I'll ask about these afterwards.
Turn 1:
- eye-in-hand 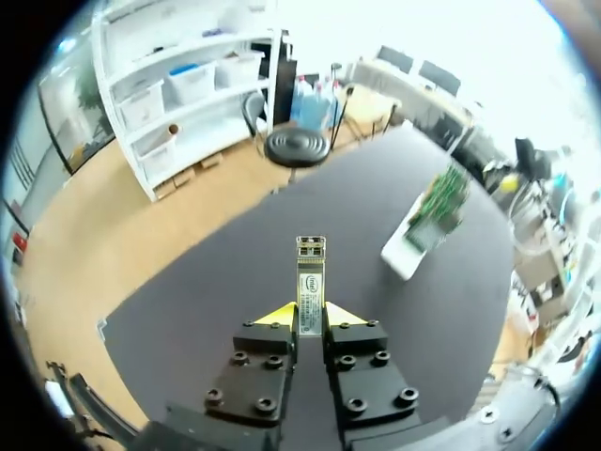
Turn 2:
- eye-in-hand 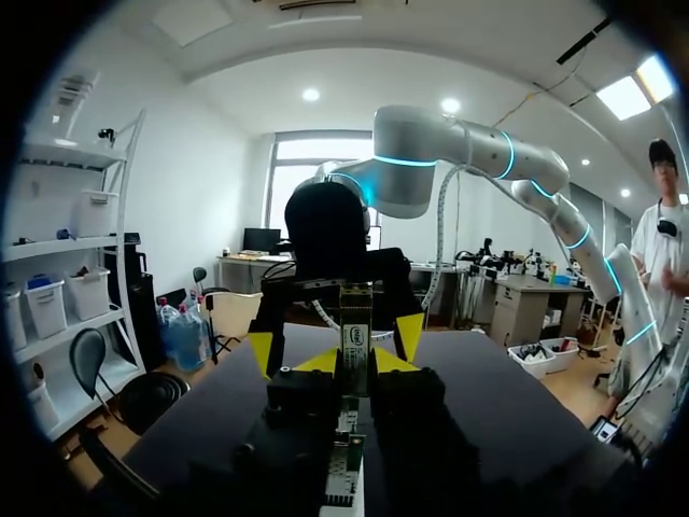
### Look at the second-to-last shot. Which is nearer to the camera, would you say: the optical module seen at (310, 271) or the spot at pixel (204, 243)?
The optical module seen at (310, 271).

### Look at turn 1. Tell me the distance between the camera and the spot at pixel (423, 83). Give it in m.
Close to 1.867 m.

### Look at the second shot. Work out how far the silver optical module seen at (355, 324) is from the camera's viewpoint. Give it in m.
Approximately 0.105 m.

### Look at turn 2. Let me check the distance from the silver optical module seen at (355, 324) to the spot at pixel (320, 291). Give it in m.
~0.105 m

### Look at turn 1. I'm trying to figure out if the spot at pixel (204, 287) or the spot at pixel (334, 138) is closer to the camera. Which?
The spot at pixel (204, 287) is closer to the camera.

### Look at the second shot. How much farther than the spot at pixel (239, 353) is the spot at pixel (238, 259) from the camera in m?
by 1.936 m

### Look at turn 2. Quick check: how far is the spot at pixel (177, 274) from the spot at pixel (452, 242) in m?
Estimated: 3.324 m.

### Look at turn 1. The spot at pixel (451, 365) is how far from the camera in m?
Maybe 0.250 m.

